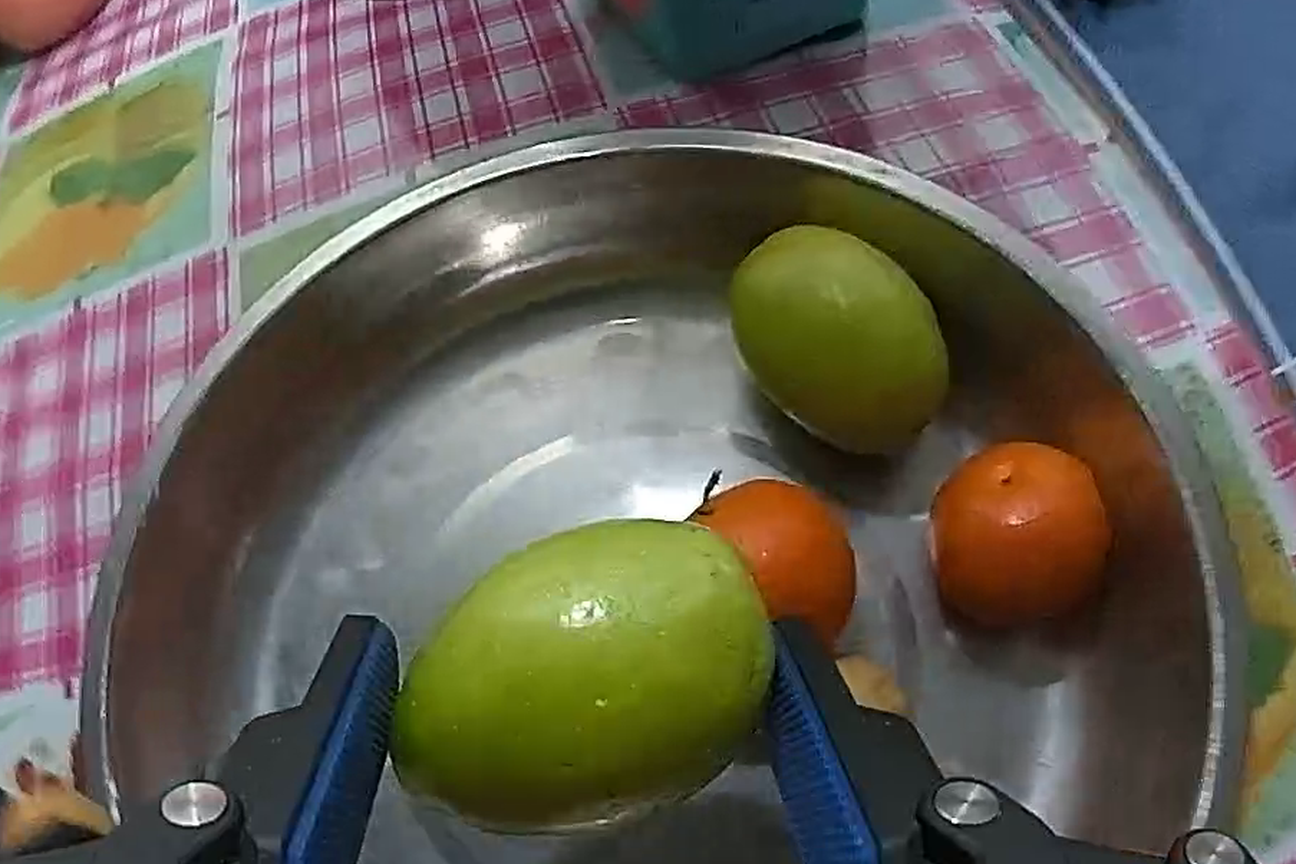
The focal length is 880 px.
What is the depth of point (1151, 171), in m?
0.198
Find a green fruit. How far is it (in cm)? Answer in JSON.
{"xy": [600, 670], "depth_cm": 9.6}
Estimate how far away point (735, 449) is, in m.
0.191
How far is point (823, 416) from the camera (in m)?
0.168
